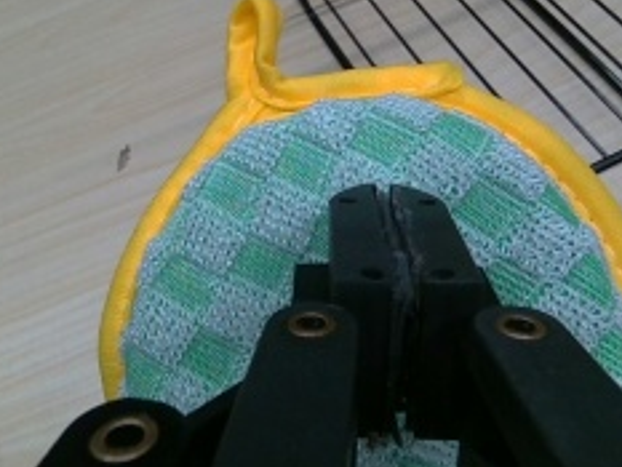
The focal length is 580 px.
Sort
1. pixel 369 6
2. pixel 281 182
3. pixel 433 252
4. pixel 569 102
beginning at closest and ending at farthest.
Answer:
1. pixel 433 252
2. pixel 281 182
3. pixel 569 102
4. pixel 369 6

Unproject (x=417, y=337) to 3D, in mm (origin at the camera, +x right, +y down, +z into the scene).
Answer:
(15, 14, 79)

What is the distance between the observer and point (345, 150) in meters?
0.12

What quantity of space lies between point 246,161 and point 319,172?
0.59 inches

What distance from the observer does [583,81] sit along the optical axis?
27.3 centimetres

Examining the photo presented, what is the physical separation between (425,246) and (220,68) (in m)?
0.26

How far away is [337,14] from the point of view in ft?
1.05

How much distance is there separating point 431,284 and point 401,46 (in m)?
0.25

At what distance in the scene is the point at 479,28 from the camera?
0.986 ft

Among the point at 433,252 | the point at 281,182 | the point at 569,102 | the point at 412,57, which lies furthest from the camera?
the point at 412,57

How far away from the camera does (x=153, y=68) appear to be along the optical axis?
12.67 inches

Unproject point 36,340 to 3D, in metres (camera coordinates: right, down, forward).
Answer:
(-0.116, 0.045, 0.252)

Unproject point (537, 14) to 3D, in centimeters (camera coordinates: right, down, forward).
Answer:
(12.1, -11.7, 29.9)

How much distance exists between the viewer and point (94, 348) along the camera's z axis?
0.25 m

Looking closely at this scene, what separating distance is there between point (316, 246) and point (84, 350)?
0.17 metres

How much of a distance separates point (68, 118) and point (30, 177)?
0.127ft

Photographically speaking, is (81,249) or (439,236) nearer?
(439,236)

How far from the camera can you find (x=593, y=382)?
6.1cm

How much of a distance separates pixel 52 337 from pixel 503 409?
230 mm

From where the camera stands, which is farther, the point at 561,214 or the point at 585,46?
the point at 585,46

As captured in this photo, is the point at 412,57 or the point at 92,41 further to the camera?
the point at 92,41

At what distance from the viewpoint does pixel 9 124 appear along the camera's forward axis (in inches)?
12.45

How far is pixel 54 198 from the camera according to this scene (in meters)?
0.29
